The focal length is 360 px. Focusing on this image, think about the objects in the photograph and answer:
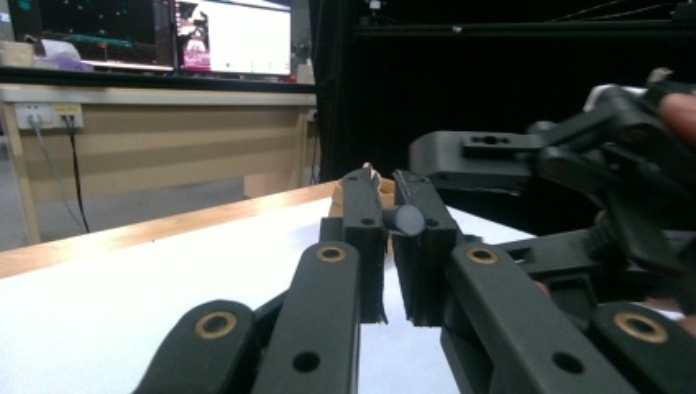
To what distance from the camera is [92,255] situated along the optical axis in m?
0.346

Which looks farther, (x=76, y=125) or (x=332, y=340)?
(x=76, y=125)

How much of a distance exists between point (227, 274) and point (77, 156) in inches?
51.36

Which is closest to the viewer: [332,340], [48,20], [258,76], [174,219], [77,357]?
[332,340]

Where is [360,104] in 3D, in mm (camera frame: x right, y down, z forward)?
(53, -388, 1490)

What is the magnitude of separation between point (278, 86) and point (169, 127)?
1.576 ft

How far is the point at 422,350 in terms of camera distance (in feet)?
0.878

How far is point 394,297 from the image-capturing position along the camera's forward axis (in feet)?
1.078

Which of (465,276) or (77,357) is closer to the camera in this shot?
(465,276)

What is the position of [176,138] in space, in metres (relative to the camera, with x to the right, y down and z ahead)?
(-0.728, -0.248, 1.510)

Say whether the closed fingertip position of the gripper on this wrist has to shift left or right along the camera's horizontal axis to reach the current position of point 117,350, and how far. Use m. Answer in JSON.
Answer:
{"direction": "left", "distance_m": 0.166}

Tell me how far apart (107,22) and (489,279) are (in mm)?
1970

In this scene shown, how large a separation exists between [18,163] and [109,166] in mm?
256

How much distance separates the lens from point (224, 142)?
166.0 cm

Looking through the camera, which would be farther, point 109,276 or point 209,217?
point 209,217

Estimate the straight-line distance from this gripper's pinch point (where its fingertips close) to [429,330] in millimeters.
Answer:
211

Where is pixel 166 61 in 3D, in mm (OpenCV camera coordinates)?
(-904, -676, 1766)

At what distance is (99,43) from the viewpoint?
153.2 cm

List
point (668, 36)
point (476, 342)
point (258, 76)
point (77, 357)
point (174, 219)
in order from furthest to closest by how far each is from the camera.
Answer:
point (258, 76) > point (668, 36) > point (174, 219) > point (77, 357) > point (476, 342)

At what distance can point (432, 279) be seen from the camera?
8.5cm

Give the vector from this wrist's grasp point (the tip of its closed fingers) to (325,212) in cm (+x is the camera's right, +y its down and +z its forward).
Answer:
(-4.0, 1.4, 38.4)

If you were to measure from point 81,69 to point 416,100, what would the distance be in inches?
44.30

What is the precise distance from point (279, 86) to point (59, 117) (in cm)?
78.8

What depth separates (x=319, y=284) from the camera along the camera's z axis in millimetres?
65

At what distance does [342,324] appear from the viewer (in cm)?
5.6

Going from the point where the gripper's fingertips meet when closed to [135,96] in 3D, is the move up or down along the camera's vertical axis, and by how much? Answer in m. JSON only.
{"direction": "up", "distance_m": 0.389}

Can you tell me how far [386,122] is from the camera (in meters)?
1.411
